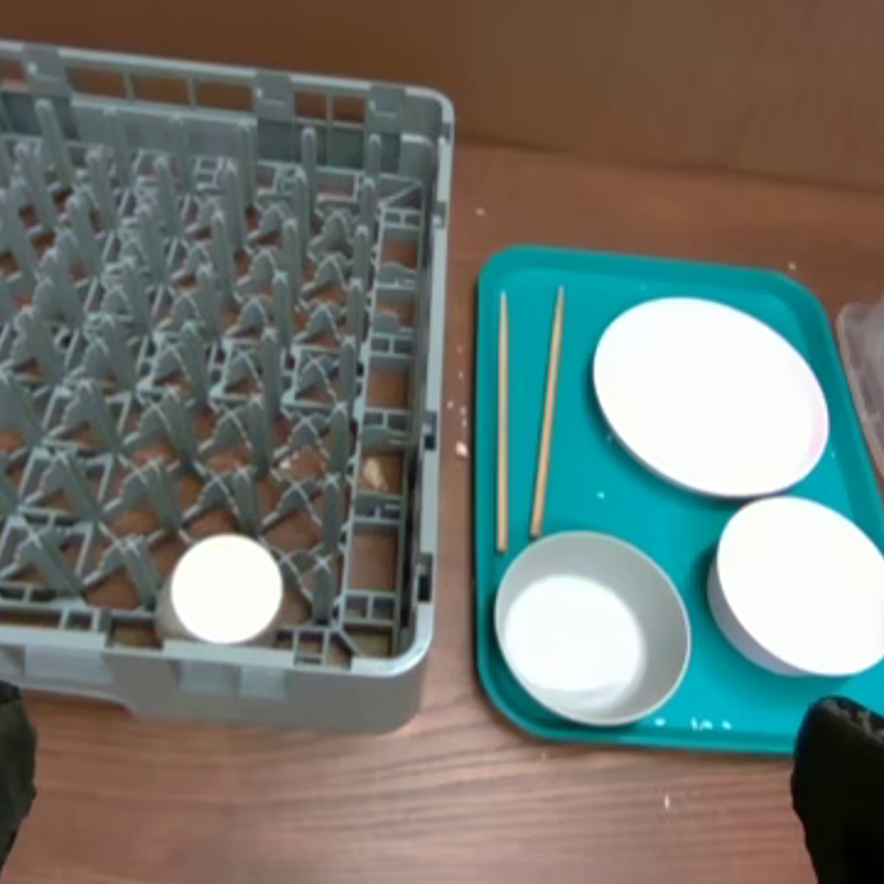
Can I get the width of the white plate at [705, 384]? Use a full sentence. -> The white plate at [705, 384] is roughly 18.6 cm across.
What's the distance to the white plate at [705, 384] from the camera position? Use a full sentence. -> From where the picture was taken, the white plate at [705, 384] is about 64.1 cm away.
